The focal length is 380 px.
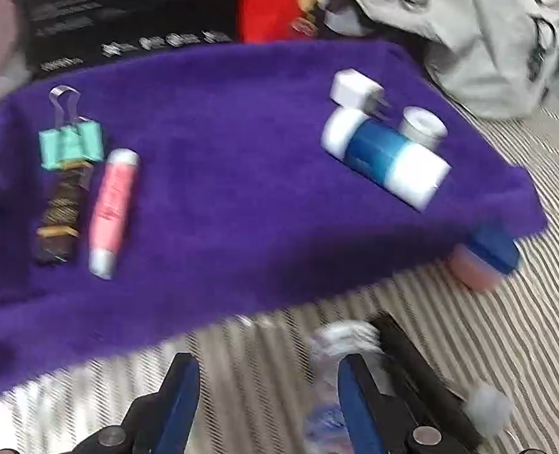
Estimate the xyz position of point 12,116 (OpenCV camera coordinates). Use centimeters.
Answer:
(-19.4, -8.7, 22.2)

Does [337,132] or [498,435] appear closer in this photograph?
[498,435]

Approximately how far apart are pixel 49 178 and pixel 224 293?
0.15m

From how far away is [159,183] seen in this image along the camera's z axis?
0.734ft

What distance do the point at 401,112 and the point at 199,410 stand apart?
277mm

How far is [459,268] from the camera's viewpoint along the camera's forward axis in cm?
20.1

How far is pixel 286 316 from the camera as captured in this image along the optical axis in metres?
0.18

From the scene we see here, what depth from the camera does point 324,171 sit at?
24.5 cm

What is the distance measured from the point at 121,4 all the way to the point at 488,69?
342 mm

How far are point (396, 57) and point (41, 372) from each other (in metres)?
0.35

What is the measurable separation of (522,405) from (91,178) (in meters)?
0.29

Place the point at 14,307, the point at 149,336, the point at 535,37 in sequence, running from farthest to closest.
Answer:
the point at 535,37
the point at 149,336
the point at 14,307

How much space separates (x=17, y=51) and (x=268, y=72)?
247 mm

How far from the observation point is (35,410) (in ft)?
0.44

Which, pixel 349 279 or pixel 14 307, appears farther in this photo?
pixel 349 279

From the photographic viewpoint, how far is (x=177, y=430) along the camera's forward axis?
84 millimetres

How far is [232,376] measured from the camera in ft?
0.52

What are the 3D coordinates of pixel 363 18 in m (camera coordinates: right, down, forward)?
(0.088, -0.222, 0.352)

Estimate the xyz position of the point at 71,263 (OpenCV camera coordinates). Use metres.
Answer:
(-0.111, 0.018, 0.180)

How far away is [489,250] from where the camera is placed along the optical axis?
18.1cm

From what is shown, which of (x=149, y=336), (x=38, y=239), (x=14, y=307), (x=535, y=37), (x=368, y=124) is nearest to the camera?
(x=14, y=307)

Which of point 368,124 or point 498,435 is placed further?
point 368,124

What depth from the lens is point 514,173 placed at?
0.722 ft
